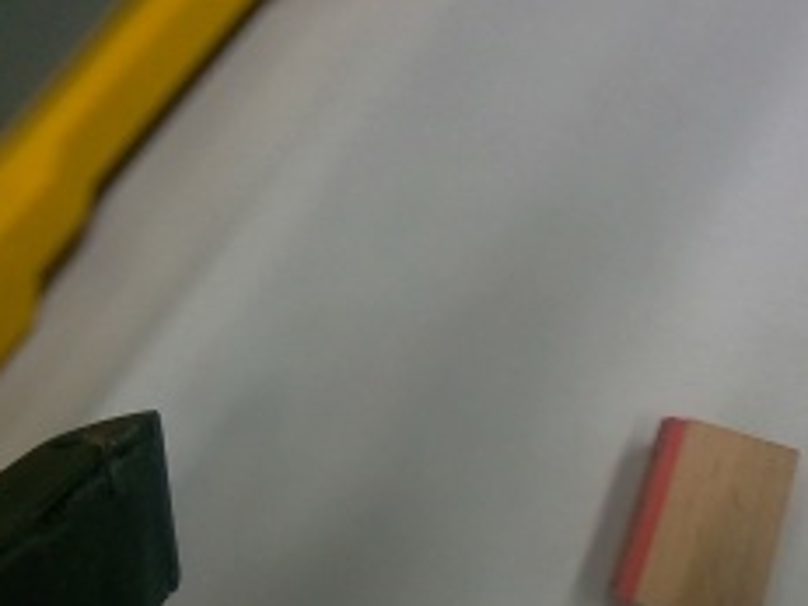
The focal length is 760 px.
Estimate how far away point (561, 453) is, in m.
0.151
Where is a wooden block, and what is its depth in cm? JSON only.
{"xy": [711, 509], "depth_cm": 13.0}
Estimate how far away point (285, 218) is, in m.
0.177
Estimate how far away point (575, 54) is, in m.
0.190
